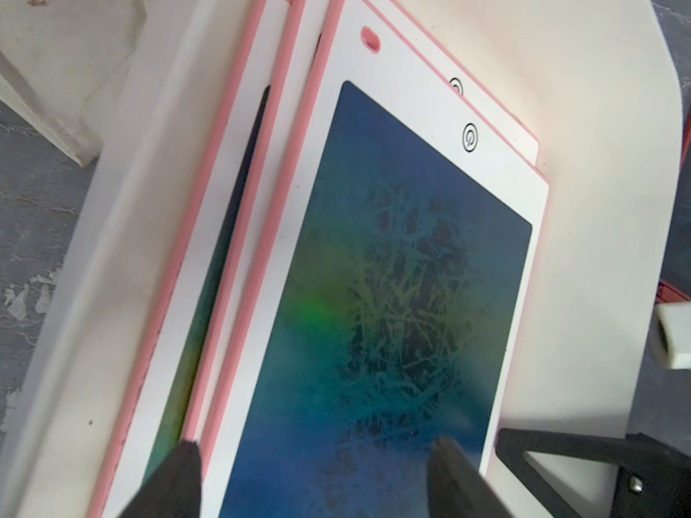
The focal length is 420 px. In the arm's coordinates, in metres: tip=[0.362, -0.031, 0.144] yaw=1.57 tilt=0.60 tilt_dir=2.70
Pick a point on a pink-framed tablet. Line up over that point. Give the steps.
Pink-framed tablet: pixel (368, 361)
Going straight down, the gripper lands at: (261, 396)
Error right in the picture ≈ 0.046 m
Error up in the picture ≈ 0.006 m
Picture right, in the arm's axes = (cos(yaw), sin(yaw)) = (cos(1.57), sin(1.57)) = (0.001, 1.000)
Picture up, in the arm's axes = (-sin(yaw), cos(yaw)) = (-1.000, 0.001)
Move = error right × picture right + error up × picture up = 0.046 × (0.001, 1.000) + 0.006 × (-1.000, 0.001) = (-0.006, 0.046) m
Goal = tip + move = (0.362, -0.031) + (-0.006, 0.046) = (0.356, 0.015) m
Length of the move = √((-0.006)² + 0.046²) = 0.046 m
Lined up before moving (within 0.02 m)? 0.046 ≥ 0.02, so no
